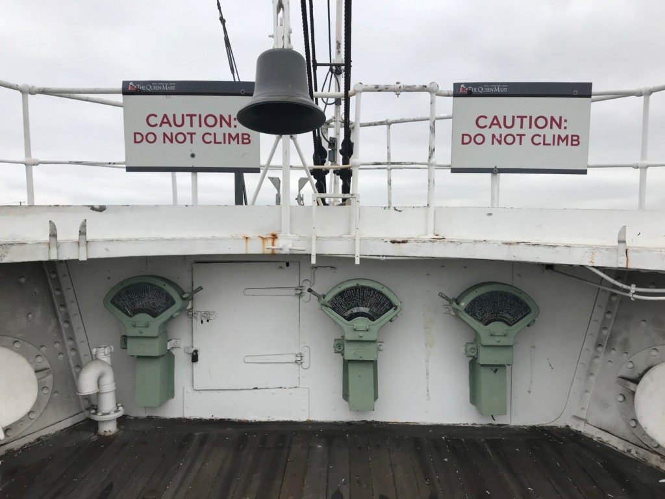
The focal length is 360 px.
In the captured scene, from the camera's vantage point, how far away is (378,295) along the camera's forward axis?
3.13 m

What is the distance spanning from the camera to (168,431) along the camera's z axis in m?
3.27

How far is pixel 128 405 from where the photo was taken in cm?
352

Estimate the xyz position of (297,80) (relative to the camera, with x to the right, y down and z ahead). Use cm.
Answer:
(-21, -100, 213)

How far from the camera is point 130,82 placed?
3176 millimetres

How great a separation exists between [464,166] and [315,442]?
9.02 feet

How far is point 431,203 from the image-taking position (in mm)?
3021

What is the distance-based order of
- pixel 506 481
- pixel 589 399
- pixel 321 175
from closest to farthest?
pixel 506 481 < pixel 589 399 < pixel 321 175

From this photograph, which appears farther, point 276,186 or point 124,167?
point 276,186

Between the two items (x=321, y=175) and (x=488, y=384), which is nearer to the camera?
(x=488, y=384)

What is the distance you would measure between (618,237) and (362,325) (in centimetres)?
192

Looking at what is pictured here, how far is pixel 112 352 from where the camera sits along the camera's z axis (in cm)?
334

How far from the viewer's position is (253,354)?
3.43 meters

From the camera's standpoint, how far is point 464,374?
3398 millimetres

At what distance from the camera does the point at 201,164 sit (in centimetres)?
329

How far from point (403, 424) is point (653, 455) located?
6.50 ft

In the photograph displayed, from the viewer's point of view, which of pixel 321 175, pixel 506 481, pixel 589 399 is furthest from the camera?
pixel 321 175

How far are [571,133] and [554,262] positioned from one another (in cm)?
129

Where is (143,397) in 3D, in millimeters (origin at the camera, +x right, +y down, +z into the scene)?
(-1685, 1320, 3217)

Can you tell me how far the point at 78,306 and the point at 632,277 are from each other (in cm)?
501

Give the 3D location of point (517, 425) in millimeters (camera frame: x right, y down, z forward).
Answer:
(1747, 1661, 3406)

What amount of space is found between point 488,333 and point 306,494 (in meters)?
1.88

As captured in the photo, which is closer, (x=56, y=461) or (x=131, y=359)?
(x=56, y=461)
